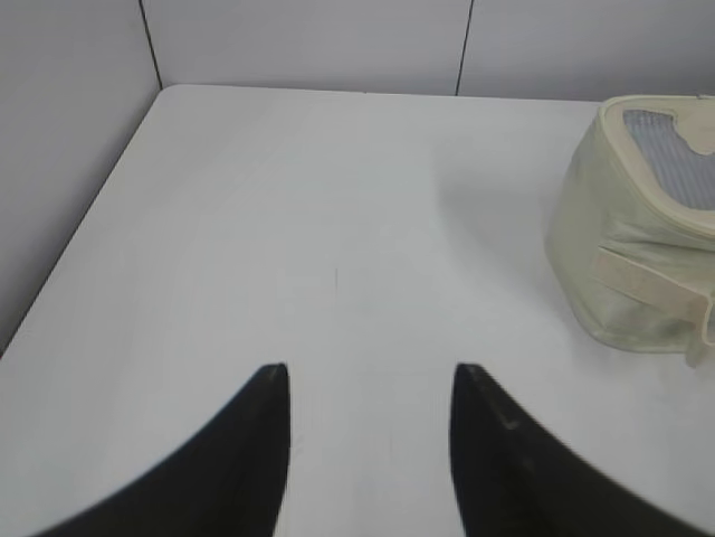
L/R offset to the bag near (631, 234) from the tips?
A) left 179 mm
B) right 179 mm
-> B) right 179 mm
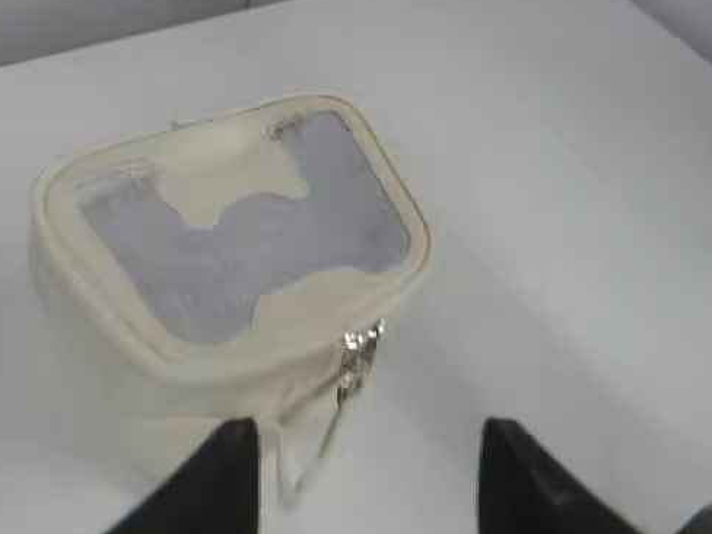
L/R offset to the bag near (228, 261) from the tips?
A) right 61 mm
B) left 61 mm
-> B) left 61 mm
